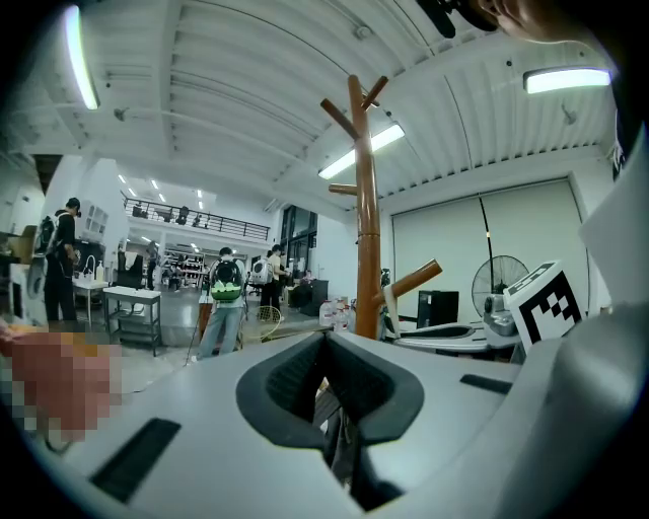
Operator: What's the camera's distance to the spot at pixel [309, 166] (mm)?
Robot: Roughly 2481mm.
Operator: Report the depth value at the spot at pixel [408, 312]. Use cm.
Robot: Roughly 285.3cm.
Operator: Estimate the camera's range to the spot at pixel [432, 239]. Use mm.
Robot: Roughly 2688mm.
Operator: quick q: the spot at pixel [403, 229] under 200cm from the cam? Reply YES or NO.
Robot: NO.
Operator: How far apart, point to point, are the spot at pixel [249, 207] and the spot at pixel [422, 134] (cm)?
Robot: Roughly 462.0cm.
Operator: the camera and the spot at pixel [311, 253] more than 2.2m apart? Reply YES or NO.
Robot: YES.
